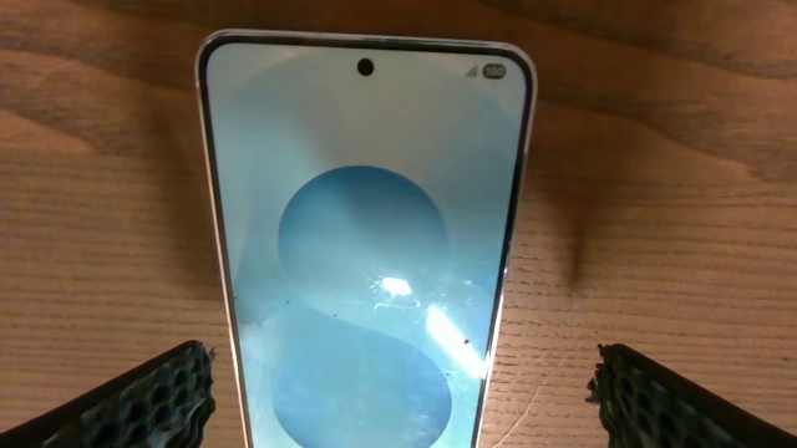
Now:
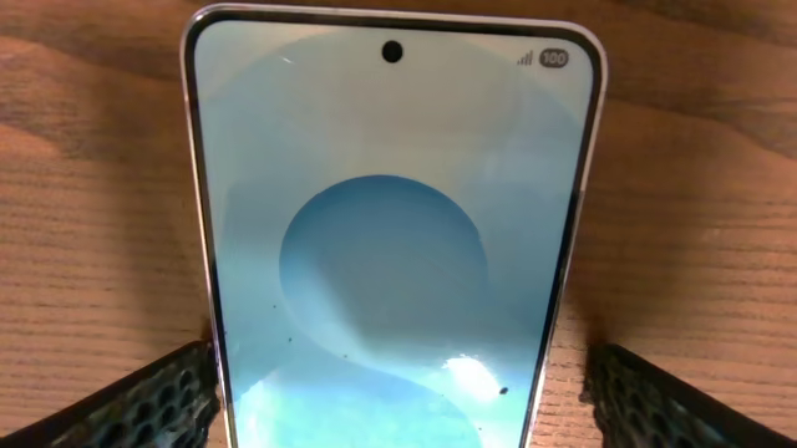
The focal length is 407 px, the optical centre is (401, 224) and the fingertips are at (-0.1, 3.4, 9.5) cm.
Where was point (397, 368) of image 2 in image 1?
[376, 325]
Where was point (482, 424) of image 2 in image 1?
[449, 371]
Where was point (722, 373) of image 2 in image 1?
[650, 328]
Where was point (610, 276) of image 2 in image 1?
[554, 247]
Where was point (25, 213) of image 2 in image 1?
[63, 200]
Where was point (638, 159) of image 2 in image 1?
[570, 150]
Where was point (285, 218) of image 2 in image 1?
[284, 202]
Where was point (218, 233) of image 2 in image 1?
[229, 215]
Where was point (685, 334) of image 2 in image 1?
[618, 294]
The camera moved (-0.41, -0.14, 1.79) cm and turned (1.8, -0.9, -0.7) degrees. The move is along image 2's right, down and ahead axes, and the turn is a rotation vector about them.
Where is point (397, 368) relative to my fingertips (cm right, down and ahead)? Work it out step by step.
Match in image 1: (376, 325)
Lens distortion: small
Without the rotation = (376, 325) rotated by (-1.8, 0.9, 0.7) degrees = (381, 338)
Shift in y = 338 - 368 = -30 px
Pixels from centre = 338 - 224 = 114 px
Depth = (focal length × move down - pixels from centre × move ahead) / shift = (407 × (-0.14) - 114 × 1.79) / (-30) = (-56.98 - 204.06) / (-30) = -261.04 / (-30) = 8.7 cm
Right of the camera = (x - centre x) × depth / focal length = (397 - 401) × 8.7 / 407 = -0.1 cm
Down from the camera = (y - centre y) × depth / focal length = (368 - 224) × 8.7 / 407 = 3.1 cm
Offset = (right, down, depth) - fingertips = (-0.1, 3.1, 8.7) - (-0.1, 3.4, 9.5) = (0.0, -0.3, -0.8) cm
Would the fingertips close on that exact spot? yes
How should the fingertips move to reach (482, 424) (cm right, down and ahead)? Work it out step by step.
Match in image 1: (449, 371)
Lens distortion: small
Without the rotation = (449, 371) rotated by (-1.8, 0.9, 0.7) degrees = (454, 387)
Shift in y = 387 - 424 = -37 px
Pixels from centre = 387 - 224 = 163 px
Depth = (focal length × move down - pixels from centre × move ahead) / shift = (407 × (-0.14) - 163 × 1.79) / (-37) = (-56.98 - 291.77) / (-37) = -348.75 / (-37) = 9.4 cm
Right of the camera = (x - centre x) × depth / focal length = (482 - 401) × 9.4 / 407 = 1.9 cm
Down from the camera = (y - centre y) × depth / focal length = (424 - 224) × 9.4 / 407 = 4.6 cm
Offset = (right, down, depth) - fingertips = (1.9, 4.6, 9.4) - (-0.1, 3.4, 9.5) = (2.0, 1.2, -0.1) cm
Would the fingertips close on that exact spot? maybe
